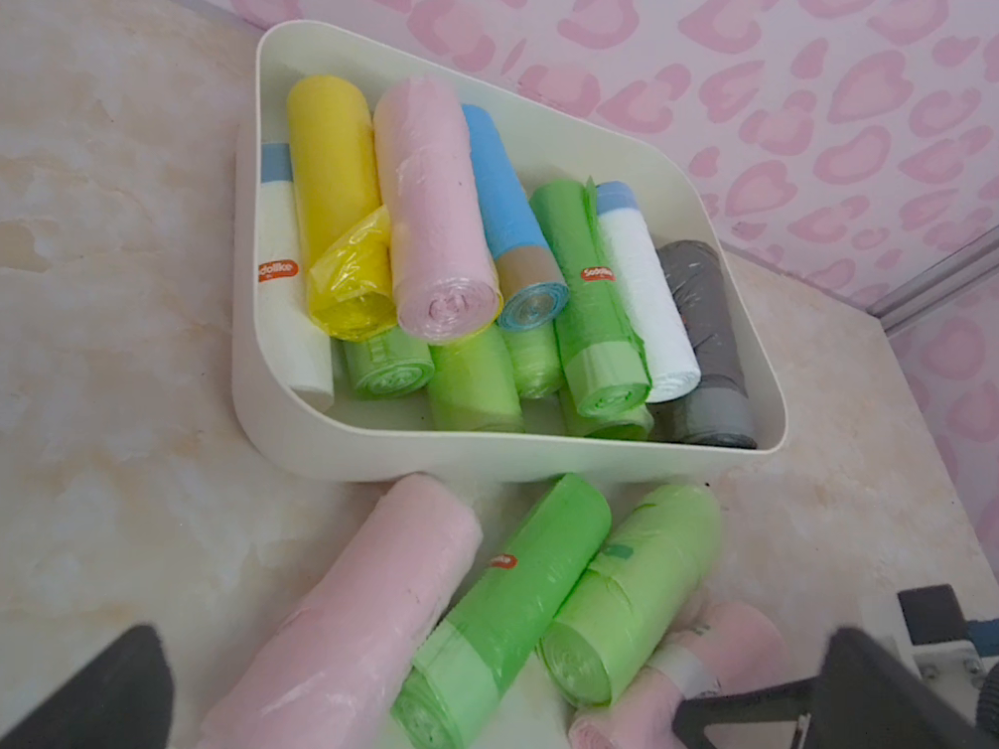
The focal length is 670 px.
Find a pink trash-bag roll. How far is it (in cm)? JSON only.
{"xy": [285, 739], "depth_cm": 23.6}
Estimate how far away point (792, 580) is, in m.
0.483
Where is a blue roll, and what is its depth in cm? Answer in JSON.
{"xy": [523, 258], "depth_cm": 38.2}
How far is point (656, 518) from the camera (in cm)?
38.3
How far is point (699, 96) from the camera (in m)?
0.595
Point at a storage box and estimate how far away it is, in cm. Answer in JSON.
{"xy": [370, 441], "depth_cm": 28.9}
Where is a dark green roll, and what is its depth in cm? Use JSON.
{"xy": [603, 363], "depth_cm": 37.8}
